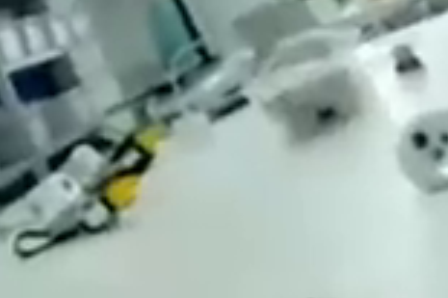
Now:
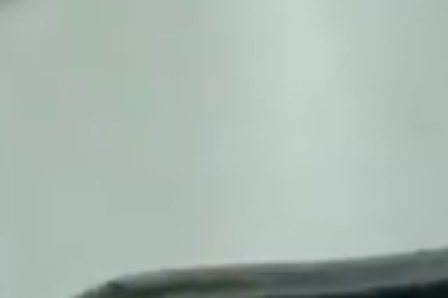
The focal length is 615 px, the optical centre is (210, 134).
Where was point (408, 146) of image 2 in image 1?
out of view
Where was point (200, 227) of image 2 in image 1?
out of view
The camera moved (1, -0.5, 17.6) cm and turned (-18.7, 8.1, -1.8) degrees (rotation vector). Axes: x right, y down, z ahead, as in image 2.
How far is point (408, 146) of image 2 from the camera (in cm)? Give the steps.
In image 1: out of view, so can't triangulate
Estimated depth ≈ 18.6 cm
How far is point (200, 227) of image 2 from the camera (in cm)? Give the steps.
In image 1: out of view, so can't triangulate
Estimated depth ≈ 18.7 cm
